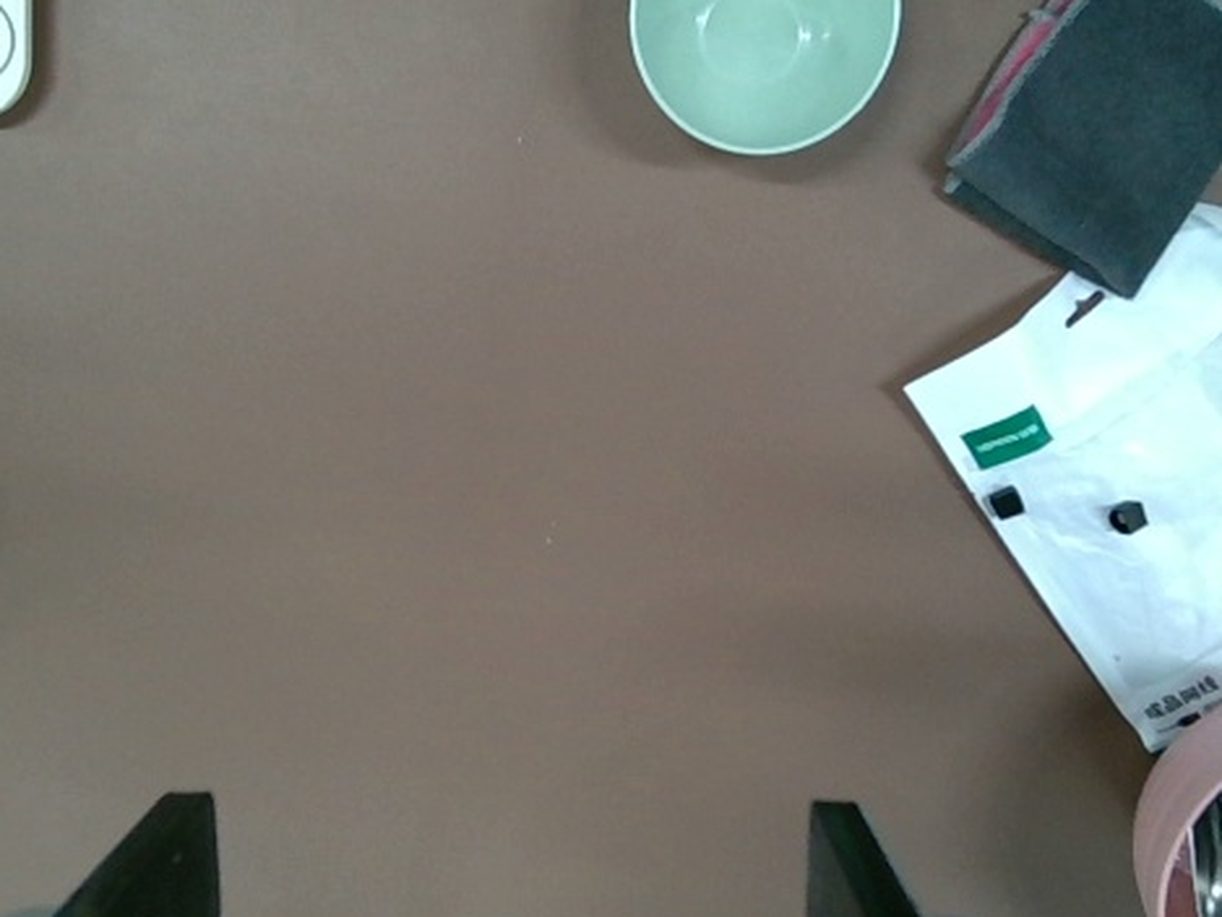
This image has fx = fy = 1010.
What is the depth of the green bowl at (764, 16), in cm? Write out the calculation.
True size ≈ 12.0 cm
Edge pixels: (631, 11), (900, 11)
Size in the image = 900 - 631 = 269 px
Distance from the camera = focal length * true size / size in the image = 1010 * 12.0 / 269 = 45.1 cm
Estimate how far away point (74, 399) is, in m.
0.555
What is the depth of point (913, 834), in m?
0.600
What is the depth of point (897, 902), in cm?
11.8
